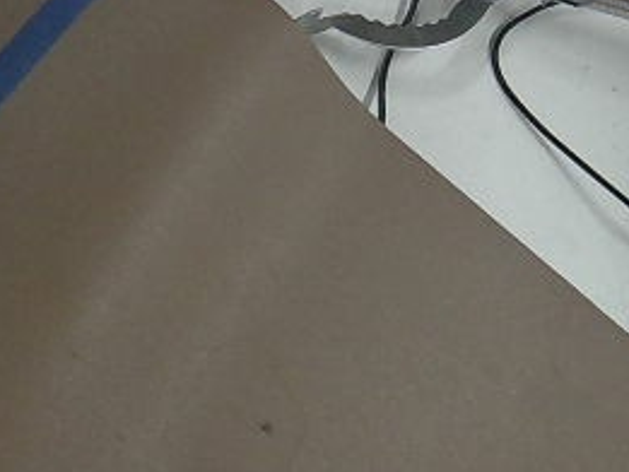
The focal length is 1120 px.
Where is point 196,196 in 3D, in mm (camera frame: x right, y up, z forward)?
(-36, 12, 338)

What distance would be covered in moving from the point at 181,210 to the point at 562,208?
0.948 feet

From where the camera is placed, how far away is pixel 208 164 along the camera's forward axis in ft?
1.13

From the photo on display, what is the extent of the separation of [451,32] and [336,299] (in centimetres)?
22.9

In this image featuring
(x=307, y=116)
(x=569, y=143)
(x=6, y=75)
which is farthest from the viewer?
(x=569, y=143)

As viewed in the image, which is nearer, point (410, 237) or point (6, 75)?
point (6, 75)

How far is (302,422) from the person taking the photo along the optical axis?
1.088ft

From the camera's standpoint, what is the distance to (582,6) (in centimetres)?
58.6

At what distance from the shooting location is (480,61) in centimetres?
57.3

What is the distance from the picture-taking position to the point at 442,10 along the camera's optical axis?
1.858ft

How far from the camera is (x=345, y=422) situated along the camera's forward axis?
339 mm

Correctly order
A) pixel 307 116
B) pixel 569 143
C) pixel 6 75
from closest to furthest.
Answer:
pixel 6 75 → pixel 307 116 → pixel 569 143

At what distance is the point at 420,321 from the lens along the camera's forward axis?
36.5 cm

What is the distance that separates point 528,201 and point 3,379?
0.33 meters

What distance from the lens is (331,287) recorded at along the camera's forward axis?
0.35 metres

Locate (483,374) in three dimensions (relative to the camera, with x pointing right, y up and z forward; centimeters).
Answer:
(5.6, -4.6, 37.1)

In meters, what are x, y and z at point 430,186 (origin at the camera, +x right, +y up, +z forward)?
(0.040, 0.017, 0.385)

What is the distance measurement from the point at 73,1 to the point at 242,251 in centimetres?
9.1

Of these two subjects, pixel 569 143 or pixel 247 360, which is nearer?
pixel 247 360

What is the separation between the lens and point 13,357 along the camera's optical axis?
29.4cm

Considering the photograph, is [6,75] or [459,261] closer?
[6,75]

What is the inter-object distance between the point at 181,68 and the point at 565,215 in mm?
281

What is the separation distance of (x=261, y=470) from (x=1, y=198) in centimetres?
10.5
